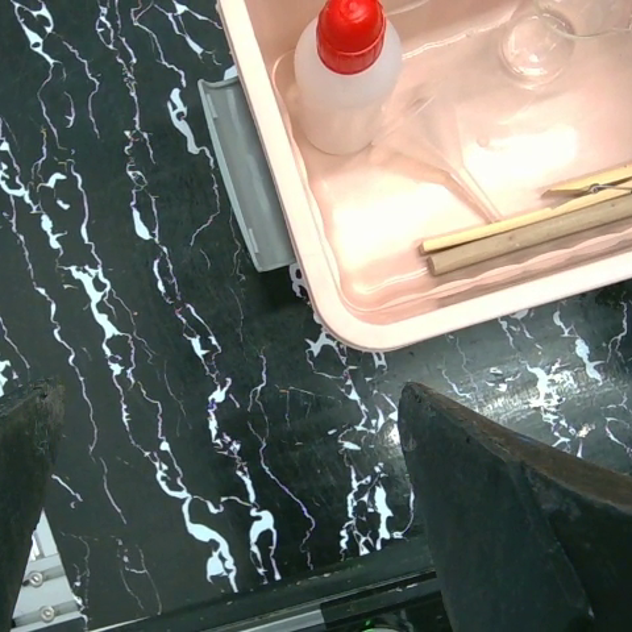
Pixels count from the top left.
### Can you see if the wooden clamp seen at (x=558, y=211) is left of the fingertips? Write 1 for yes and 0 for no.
0

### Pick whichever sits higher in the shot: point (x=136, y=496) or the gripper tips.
the gripper tips

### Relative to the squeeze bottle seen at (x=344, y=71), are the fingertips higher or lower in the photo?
lower

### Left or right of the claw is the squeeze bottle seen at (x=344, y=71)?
right

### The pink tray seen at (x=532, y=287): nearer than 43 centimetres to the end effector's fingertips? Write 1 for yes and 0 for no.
1

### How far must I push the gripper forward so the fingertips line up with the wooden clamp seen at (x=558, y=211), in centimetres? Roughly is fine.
22

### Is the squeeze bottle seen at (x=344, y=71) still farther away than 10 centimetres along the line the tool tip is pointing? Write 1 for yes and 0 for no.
1

